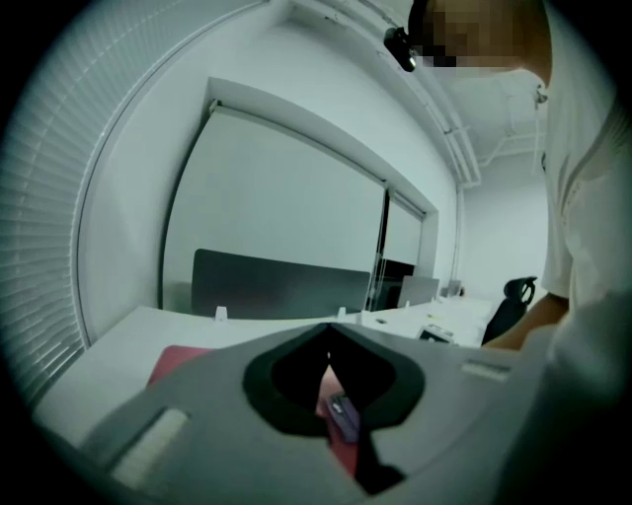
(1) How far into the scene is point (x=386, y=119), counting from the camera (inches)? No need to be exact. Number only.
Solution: 37
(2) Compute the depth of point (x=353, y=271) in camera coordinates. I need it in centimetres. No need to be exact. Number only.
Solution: 76
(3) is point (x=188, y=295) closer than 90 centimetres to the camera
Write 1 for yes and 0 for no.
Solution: 1
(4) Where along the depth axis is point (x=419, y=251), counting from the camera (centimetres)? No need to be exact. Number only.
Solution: 157
